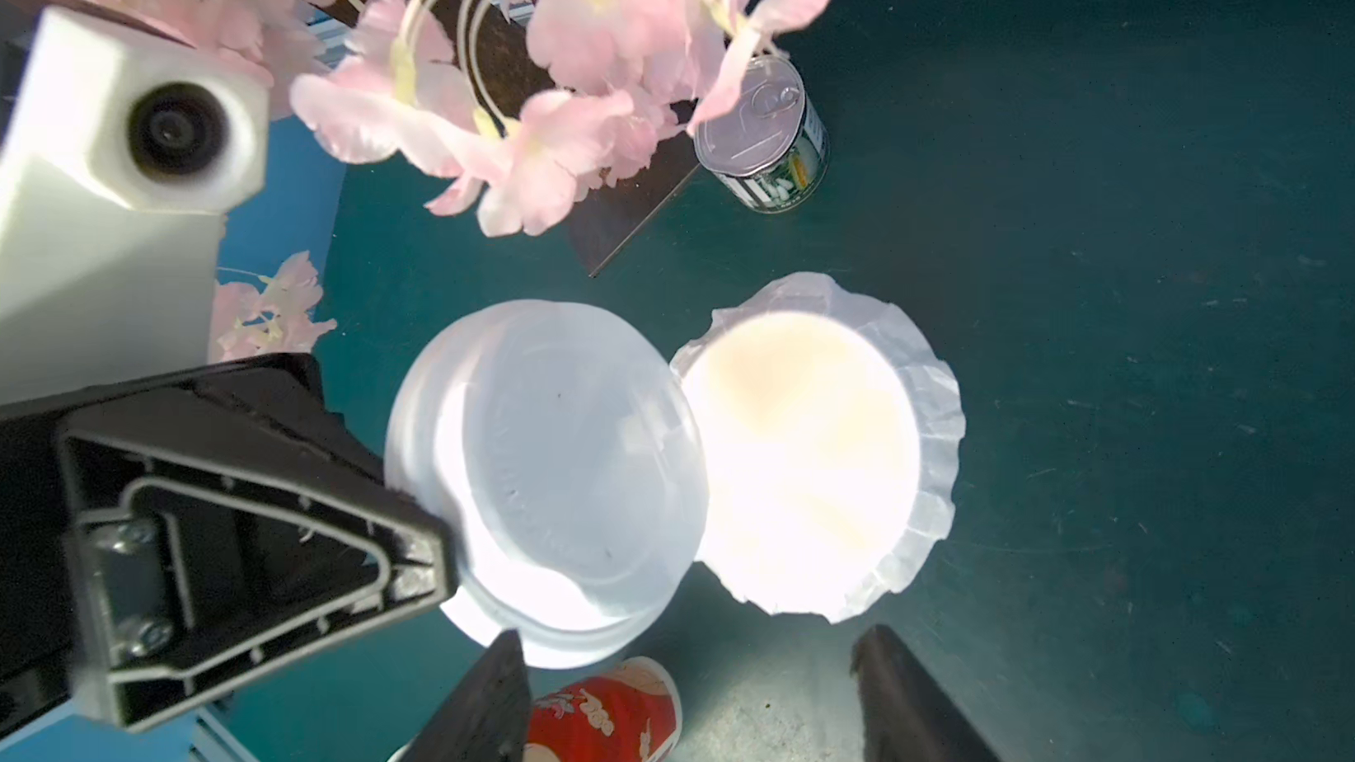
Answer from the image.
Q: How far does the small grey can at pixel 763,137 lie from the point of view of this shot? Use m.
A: 0.347
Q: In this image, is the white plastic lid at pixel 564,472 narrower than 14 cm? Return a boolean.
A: true
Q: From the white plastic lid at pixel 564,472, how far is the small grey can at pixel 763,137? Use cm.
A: 28.0
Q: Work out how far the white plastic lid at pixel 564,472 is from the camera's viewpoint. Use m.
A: 0.127
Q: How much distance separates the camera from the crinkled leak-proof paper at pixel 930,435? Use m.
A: 0.175
